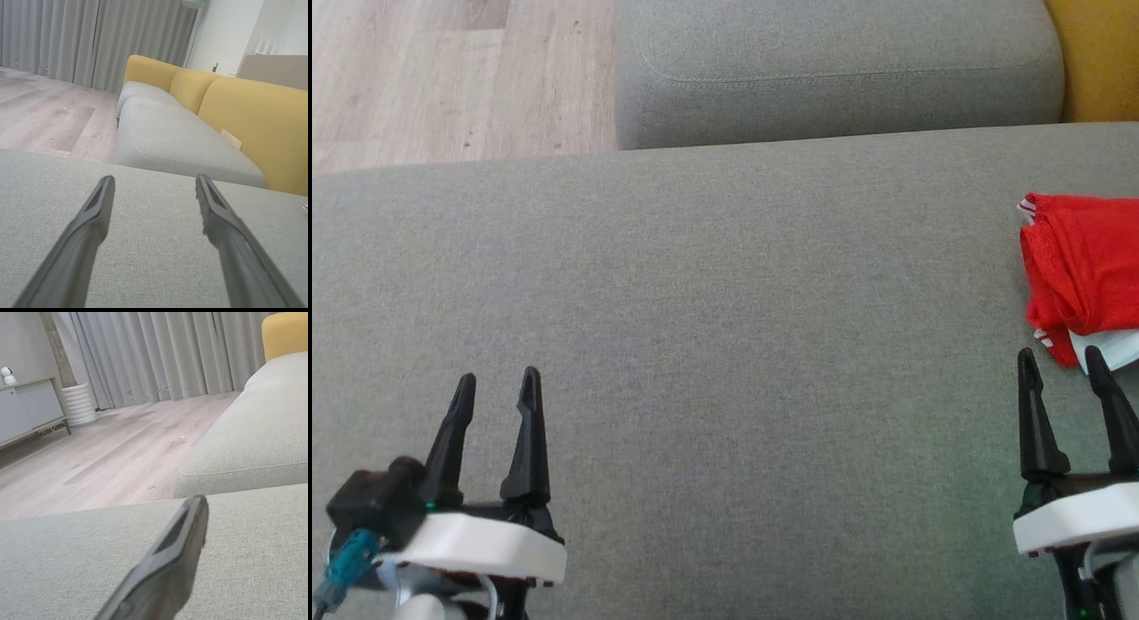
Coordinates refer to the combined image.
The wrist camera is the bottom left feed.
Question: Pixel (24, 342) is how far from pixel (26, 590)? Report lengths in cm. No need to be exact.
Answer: about 355 centimetres

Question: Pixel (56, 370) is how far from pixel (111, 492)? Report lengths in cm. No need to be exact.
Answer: about 246 centimetres

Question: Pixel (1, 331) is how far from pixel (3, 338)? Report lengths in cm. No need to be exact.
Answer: about 6 centimetres

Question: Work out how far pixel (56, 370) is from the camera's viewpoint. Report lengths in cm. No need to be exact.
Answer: about 388 centimetres

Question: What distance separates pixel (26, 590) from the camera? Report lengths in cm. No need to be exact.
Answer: about 39 centimetres

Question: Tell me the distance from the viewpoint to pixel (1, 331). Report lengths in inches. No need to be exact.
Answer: about 133 inches

